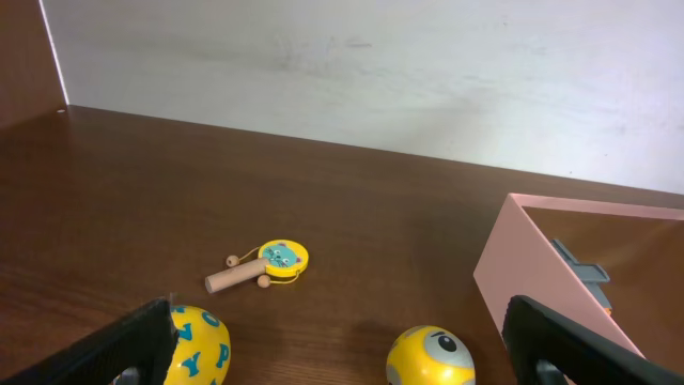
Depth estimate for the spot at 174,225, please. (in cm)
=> Roughly 38.0 cm.
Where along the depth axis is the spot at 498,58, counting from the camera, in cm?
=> Roughly 53.3 cm.
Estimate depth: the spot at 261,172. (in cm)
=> Roughly 50.2 cm.
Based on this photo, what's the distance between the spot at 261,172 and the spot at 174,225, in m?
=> Roughly 0.153 m.
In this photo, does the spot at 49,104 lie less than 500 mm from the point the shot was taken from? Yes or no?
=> No.
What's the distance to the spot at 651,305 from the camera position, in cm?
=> Roughly 35.8 cm.
